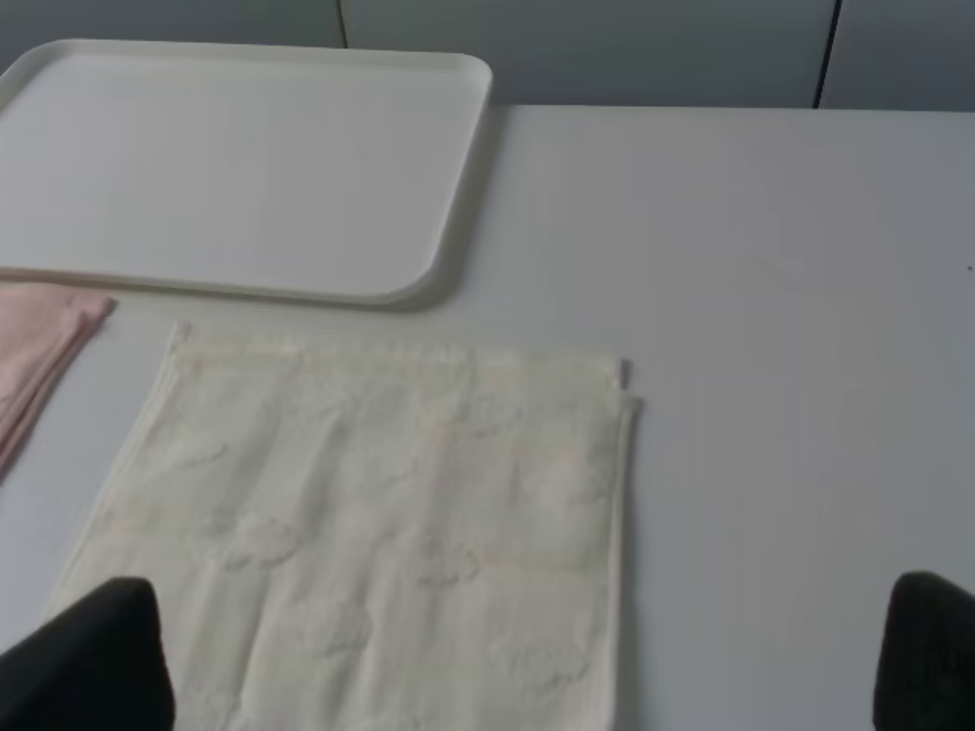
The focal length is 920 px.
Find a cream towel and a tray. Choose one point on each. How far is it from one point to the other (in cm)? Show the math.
Cream towel: at (381, 526), depth: about 40.8 cm
Tray: at (230, 162), depth: about 60.1 cm
Gap across the image: about 23.8 cm
Depth gap = 60.1 - 40.8 = 19.3 cm
Distance = sqrt(gap across the image^2 + depth gap^2) = sqrt(23.8^2 + 19.3^2) = 30.6 cm
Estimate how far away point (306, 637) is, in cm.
37.4
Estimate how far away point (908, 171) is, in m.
0.538
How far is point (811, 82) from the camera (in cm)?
65.4
